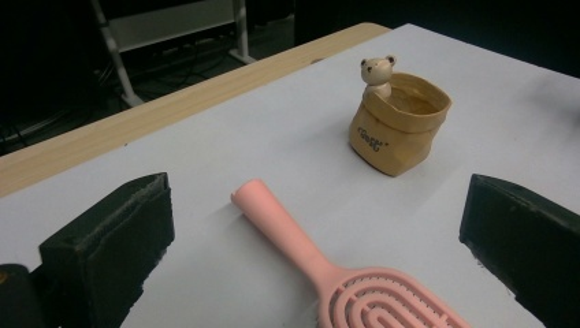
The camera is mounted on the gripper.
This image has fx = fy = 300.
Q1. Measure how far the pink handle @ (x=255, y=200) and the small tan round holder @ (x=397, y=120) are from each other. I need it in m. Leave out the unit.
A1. 0.141

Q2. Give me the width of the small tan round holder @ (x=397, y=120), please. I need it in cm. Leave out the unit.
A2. 7.2

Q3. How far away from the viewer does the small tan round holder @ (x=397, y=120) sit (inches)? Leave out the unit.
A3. 10.3

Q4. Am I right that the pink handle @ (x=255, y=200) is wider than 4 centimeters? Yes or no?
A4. No.

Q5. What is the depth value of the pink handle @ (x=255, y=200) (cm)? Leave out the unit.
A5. 23.5

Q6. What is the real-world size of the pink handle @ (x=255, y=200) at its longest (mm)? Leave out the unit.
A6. 95

